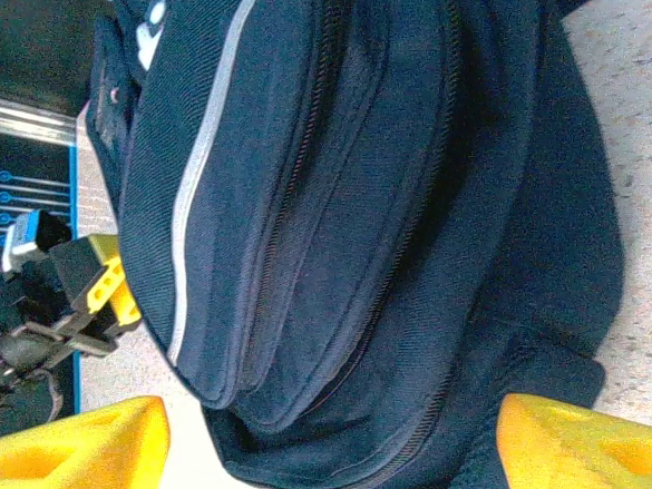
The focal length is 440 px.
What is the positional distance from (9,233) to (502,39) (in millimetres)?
415

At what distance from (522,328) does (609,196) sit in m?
0.063

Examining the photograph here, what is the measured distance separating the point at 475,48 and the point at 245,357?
133mm

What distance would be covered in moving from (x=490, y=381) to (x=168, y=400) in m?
0.376

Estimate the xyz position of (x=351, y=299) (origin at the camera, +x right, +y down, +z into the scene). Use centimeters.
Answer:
(0.8, 1.7, 13.9)

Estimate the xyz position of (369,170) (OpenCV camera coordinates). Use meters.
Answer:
(0.012, -0.021, 0.123)

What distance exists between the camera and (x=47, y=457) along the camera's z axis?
71 mm

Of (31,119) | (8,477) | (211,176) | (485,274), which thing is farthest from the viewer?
(31,119)

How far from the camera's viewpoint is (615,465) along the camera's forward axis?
0.202 ft

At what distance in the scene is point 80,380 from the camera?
65.1cm

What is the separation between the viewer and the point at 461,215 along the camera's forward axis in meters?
0.130

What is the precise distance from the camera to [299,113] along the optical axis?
119 millimetres

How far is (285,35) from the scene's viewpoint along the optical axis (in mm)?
123

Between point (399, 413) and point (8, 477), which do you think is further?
point (399, 413)

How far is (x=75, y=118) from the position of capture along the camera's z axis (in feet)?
2.536

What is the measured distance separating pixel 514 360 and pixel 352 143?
0.090 meters

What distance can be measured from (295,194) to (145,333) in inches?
16.62

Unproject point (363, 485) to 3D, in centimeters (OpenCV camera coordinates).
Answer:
(1.4, 9.0, 16.0)

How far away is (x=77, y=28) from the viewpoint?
0.584 meters

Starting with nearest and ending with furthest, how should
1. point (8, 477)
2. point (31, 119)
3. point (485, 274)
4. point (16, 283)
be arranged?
point (8, 477) → point (485, 274) → point (16, 283) → point (31, 119)

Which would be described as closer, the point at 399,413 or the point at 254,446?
the point at 399,413

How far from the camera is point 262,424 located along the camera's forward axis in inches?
8.04

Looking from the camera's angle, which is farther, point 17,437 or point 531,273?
point 531,273
